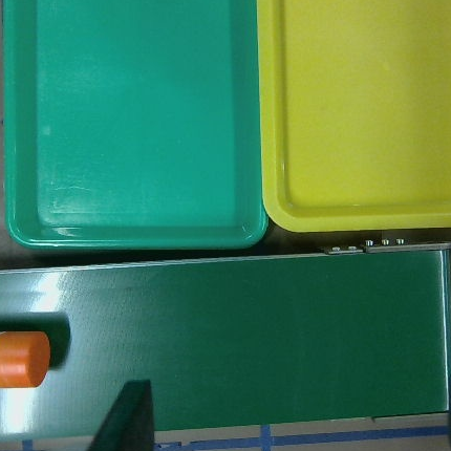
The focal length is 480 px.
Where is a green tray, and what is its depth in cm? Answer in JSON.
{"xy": [131, 84], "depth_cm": 49.1}
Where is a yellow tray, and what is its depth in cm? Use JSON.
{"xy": [392, 60], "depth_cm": 50.5}
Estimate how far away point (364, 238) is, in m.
0.509
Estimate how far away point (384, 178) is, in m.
0.509
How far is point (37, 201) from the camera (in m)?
0.487
